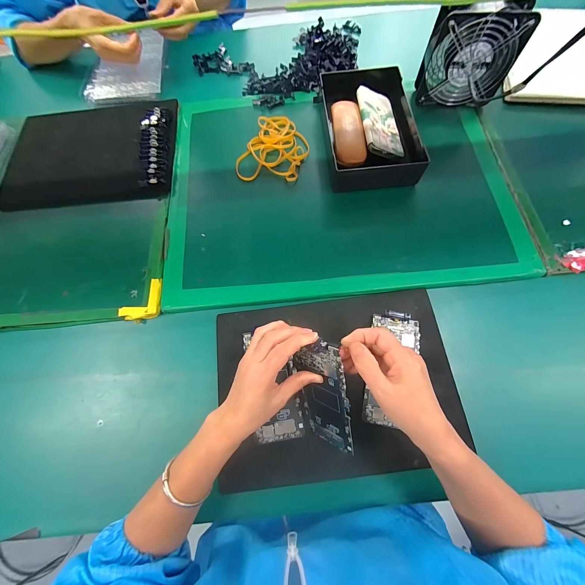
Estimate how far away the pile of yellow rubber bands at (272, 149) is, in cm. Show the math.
Edges: (240, 155), (308, 154)
True size ≈ 13.8 cm
Size in pixels = √((308 - 240)² + (155 - 154)²) = 68 px
Focal length ≈ 260 px
Depth = focal length · true size / size in pixels = 260 · 13.8 / 68 = 52.8 cm
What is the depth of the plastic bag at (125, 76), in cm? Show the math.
Edges: (83, 89), (161, 89)
True size ≈ 18.4 cm
Size in pixels = 161 - 83 = 78 px
Depth = focal length · true size / size in pixels = 260 · 18.4 / 78 = 61.3 cm
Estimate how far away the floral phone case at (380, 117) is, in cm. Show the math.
Edges: (366, 87), (387, 157)
True size ≈ 14.3 cm
Size in pixels = √((387 - 366)² + (157 - 87)²) = 73 px
Depth = focal length · true size / size in pixels = 260 · 14.3 / 73 = 50.9 cm
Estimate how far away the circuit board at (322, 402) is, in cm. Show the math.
Edges: (319, 338), (345, 452)
True size ≈ 14.3 cm
Size in pixels = √((345 - 319)² + (452 - 338)²) = 117 px
Depth = focal length · true size / size in pixels = 260 · 14.3 / 117 = 31.8 cm
